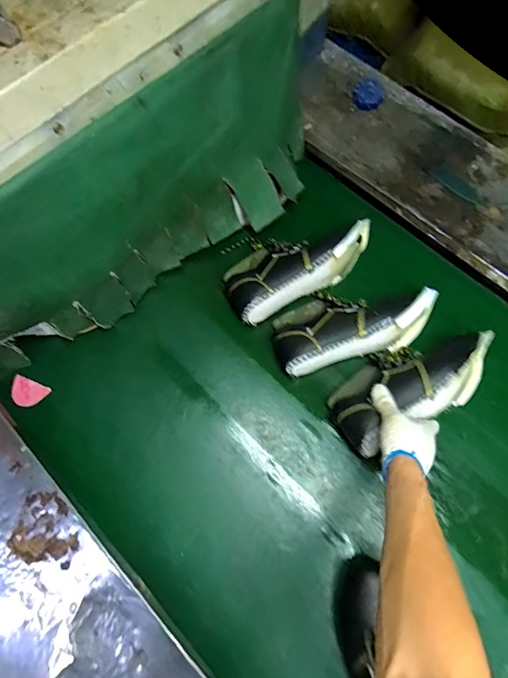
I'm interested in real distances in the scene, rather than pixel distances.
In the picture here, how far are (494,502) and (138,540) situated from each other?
1.894 feet

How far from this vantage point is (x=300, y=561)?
628mm

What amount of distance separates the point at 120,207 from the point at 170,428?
1.251 feet

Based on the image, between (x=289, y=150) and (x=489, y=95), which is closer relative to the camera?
(x=289, y=150)

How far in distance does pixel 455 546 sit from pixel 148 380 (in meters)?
0.60

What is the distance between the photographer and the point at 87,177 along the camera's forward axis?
558 millimetres

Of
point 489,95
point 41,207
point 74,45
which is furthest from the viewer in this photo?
point 489,95

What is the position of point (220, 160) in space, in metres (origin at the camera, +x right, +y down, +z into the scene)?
(-0.058, -0.306, 0.688)

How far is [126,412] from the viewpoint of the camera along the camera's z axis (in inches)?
29.08

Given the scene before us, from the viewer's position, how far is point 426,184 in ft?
2.57

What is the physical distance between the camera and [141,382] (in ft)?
2.50

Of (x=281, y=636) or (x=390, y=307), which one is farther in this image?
(x=390, y=307)

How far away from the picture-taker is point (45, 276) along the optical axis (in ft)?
1.97

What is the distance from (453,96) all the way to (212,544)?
5.102 feet

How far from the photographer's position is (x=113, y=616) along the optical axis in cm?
57.6

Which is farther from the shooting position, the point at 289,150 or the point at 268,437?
the point at 289,150

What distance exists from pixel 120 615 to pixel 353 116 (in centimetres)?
98.3

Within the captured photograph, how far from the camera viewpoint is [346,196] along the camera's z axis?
95.2cm

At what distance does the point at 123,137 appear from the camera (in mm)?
560

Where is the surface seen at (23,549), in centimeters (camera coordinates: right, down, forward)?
(-35.0, 32.0, 61.1)

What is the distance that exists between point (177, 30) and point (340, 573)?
79.9cm

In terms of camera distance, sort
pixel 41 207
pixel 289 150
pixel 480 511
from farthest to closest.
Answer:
pixel 289 150 → pixel 480 511 → pixel 41 207

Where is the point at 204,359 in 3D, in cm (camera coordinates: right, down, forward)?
(-9.4, 3.8, 75.8)
